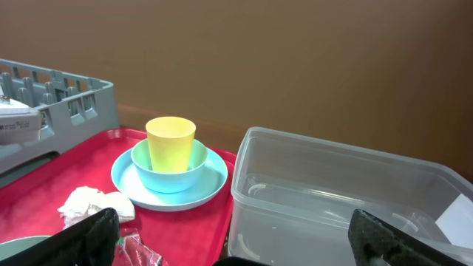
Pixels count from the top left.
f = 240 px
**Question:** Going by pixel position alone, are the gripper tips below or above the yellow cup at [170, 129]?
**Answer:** below

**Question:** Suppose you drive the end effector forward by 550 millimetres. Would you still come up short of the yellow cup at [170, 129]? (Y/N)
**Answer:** N

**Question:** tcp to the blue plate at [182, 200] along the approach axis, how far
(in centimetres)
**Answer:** 20.3

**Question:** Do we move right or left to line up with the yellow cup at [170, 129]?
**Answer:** left

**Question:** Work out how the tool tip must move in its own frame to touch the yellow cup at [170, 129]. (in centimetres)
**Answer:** 10.2 left, then 8.2 down, then 27.3 forward

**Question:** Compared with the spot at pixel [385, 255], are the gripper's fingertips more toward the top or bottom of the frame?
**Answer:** top

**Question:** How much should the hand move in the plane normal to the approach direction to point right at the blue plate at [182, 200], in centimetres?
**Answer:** 7.6 left, then 16.3 down

